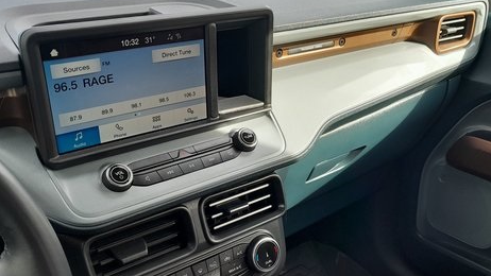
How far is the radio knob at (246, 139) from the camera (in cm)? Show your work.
Edges: (231, 139), (257, 139)
True size ≈ 3.1 cm
Apparent size = 257 - 231 = 26 px
Focal length ≈ 530 px
Depth = focal length · true size / apparent size = 530 · 3.1 / 26 = 63.2 cm
